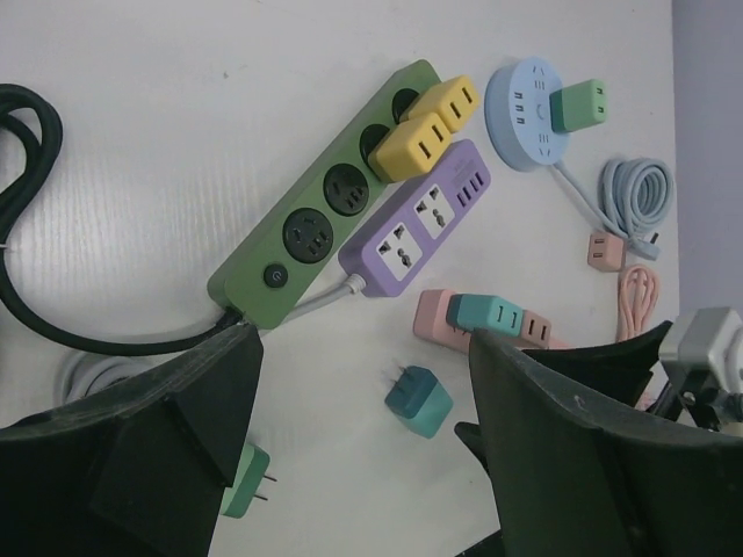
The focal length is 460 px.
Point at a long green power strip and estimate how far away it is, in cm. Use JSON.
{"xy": [261, 281], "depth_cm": 27.9}
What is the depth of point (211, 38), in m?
0.288
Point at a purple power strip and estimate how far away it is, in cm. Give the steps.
Pixel: (390, 248)
Opposite edges: (393, 195), (443, 241)
Apparent span = sqrt((443 - 393)^2 + (241 - 195)^2) = 68 px
True span: about 5.4 cm
Distance from the camera = focal length * true span / apparent span = 460 * 5.4 / 68 = 36.5 cm
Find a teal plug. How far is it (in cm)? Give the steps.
Pixel: (470, 312)
Opposite edges: (448, 309), (522, 318)
Apparent span = sqrt((522 - 448)^2 + (318 - 309)^2) = 75 px
True span: about 5.8 cm
Distance from the camera = focal length * true span / apparent span = 460 * 5.8 / 75 = 35.6 cm
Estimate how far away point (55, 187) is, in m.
0.240
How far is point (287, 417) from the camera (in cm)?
32.0
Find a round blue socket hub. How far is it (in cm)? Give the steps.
Pixel: (525, 139)
Opposite edges: (518, 63), (532, 169)
Apparent span = sqrt((532 - 518)^2 + (169 - 63)^2) = 107 px
True span: about 10.1 cm
Distance from the camera = focal length * true span / apparent span = 460 * 10.1 / 107 = 43.4 cm
